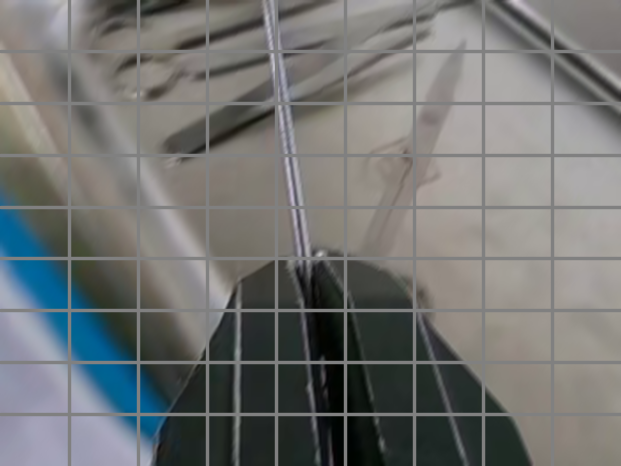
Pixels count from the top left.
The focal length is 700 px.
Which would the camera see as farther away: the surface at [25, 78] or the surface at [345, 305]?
The surface at [25, 78].
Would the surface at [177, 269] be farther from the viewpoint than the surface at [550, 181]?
No.
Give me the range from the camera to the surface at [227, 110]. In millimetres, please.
248 mm.
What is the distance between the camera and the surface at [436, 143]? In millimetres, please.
244 mm.
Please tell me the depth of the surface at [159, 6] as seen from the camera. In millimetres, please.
277 mm.
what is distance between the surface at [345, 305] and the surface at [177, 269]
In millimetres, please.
132 mm.
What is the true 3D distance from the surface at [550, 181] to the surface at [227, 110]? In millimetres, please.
113 mm.
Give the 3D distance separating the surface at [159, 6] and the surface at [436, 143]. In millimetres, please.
125 mm.
